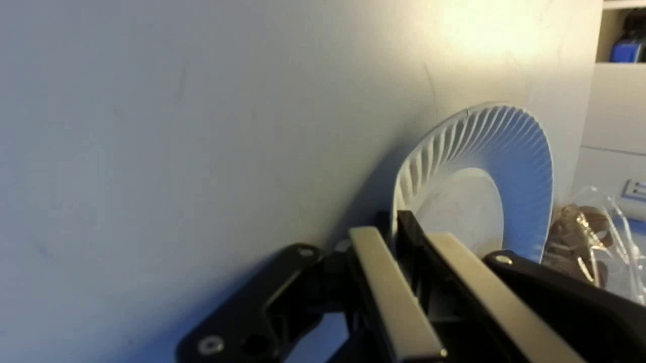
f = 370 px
As for the plate located at (469,201) and the surface at (179,315), the farther away is the plate located at (469,201).
